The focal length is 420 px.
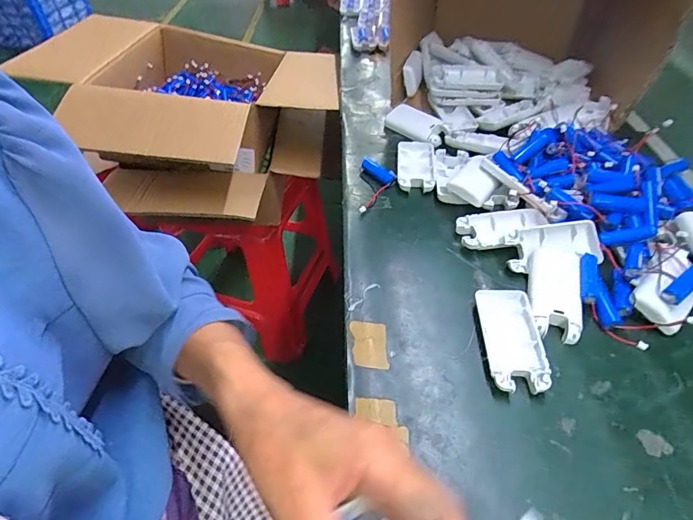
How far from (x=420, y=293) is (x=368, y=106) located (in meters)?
0.371

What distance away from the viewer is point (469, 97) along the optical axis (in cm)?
56.9

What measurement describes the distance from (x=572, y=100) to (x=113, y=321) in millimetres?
598

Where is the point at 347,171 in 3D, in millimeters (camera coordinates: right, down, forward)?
(2, -112, 530)

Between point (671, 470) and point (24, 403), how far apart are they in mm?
381

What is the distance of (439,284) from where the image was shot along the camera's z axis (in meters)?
0.401

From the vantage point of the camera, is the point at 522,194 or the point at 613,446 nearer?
the point at 613,446

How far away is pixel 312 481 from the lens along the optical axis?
7.55 inches

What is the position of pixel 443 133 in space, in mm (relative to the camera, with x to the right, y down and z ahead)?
(124, -161, 537)

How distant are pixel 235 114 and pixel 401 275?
39.9 centimetres

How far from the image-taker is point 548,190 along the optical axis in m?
0.433

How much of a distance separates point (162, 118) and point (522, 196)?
48.6 centimetres

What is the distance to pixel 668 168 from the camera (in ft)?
1.563

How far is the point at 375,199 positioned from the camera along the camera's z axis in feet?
1.591

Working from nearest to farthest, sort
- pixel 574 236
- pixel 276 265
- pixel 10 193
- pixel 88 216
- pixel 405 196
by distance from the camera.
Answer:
pixel 10 193 < pixel 88 216 < pixel 574 236 < pixel 405 196 < pixel 276 265

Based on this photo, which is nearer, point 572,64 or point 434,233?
point 434,233

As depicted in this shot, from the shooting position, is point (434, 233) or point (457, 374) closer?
point (457, 374)

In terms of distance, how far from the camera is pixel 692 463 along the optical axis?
28.9 cm

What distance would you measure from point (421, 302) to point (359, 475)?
215 millimetres

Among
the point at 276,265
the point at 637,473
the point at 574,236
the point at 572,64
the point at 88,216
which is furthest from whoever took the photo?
the point at 276,265

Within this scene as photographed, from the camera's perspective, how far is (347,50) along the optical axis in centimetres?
82.7

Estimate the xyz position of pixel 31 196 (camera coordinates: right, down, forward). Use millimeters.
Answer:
(-144, -29, 193)

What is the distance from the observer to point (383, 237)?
44.6cm
